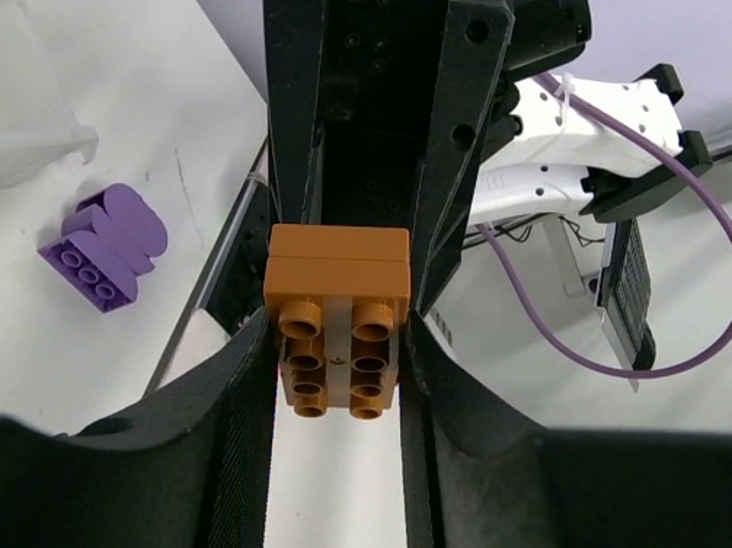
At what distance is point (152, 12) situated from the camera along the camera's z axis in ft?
1.84

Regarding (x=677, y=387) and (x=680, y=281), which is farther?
(x=677, y=387)

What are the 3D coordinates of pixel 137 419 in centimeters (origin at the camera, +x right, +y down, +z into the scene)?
(-3.1, 2.0, 7.7)

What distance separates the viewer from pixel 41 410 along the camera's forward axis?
345mm

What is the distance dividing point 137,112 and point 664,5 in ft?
1.94

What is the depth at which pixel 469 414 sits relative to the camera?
79 millimetres

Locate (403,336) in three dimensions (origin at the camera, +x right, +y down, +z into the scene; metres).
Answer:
(0.008, 0.014, 0.127)

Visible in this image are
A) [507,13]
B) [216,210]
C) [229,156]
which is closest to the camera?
[507,13]

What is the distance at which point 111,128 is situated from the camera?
464 mm

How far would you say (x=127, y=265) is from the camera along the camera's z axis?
1.305 feet

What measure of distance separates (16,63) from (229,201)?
247 mm

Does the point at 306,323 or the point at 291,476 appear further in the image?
the point at 306,323

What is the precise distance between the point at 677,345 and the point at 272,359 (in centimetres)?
120.4

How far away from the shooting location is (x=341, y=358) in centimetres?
10.9

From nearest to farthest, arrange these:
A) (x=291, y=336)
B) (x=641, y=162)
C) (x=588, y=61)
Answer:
1. (x=291, y=336)
2. (x=641, y=162)
3. (x=588, y=61)

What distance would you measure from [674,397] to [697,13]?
88.8cm

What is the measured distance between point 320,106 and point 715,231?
0.97 meters

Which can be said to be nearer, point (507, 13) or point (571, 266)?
point (507, 13)

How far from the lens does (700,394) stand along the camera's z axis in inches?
48.83

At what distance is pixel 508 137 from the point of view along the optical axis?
350mm

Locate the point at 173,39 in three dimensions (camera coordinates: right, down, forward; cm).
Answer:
(-20.1, -24.5, 58.2)

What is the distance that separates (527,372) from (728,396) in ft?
1.41

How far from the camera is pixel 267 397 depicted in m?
0.09
